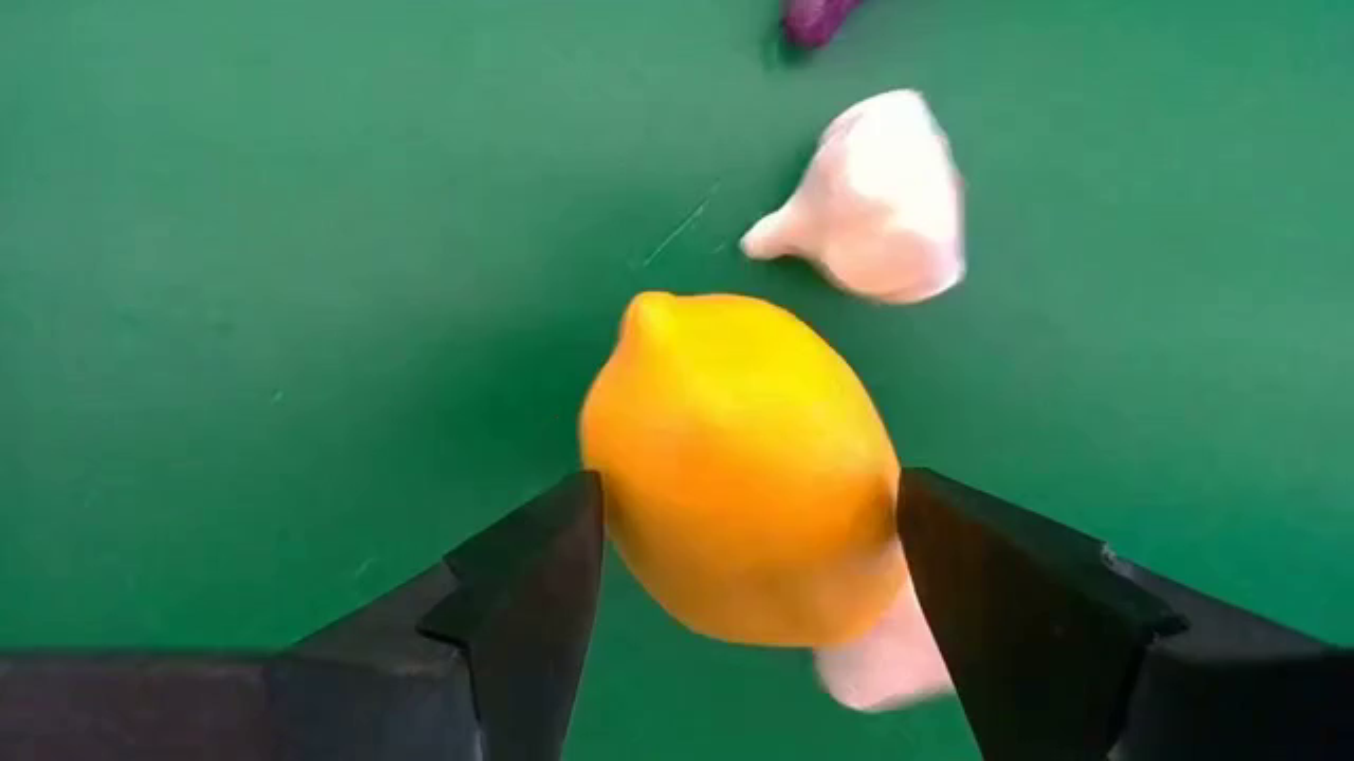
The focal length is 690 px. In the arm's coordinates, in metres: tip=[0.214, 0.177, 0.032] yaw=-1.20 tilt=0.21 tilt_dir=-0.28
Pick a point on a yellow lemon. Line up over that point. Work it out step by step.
Yellow lemon: at (735, 442)
Where the gripper would land: (746, 506)
Offset right in the picture ≈ -0.002 m
Offset up in the picture ≈ 0.011 m
Picture right, in the arm's axes = (cos(yaw), sin(yaw)) = (cos(-1.20), sin(-1.20)) = (0.362, -0.932)
Picture up, in the arm's axes = (-sin(yaw), cos(yaw)) = (0.932, 0.362)
Move = offset right × picture right + offset up × picture up = -0.002 × (0.362, -0.932) + 0.011 × (0.932, 0.362) = (0.010, 0.006) m
Target = tip + move = (0.214, 0.177) + (0.010, 0.006) = (0.224, 0.183) m
Length of the move = √(0.010² + 0.006²) = 0.012 m
Already lined up (within 0.02 m)? 0.012 < 0.02, so yes
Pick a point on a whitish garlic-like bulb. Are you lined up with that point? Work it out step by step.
Whitish garlic-like bulb: at (868, 220)
Where the gripper would land: (746, 506)
Offset right in the picture ≈ 0.023 m
Offset up in the picture ≈ 0.045 m
Picture right, in the arm's axes = (cos(yaw), sin(yaw)) = (cos(-1.20), sin(-1.20)) = (0.362, -0.932)
Picture up, in the arm's axes = (-sin(yaw), cos(yaw)) = (0.932, 0.362)
Move = offset right × picture right + offset up × picture up = 0.023 × (0.362, -0.932) + 0.045 × (0.932, 0.362) = (0.050, -0.005) m
Target = tip + move = (0.214, 0.177) + (0.050, -0.005) = (0.264, 0.172) m
Length of the move = √(0.050² + (-0.005)²) = 0.050 m
Lined up (within 0.02 m)? 0.050 ≥ 0.02, so no
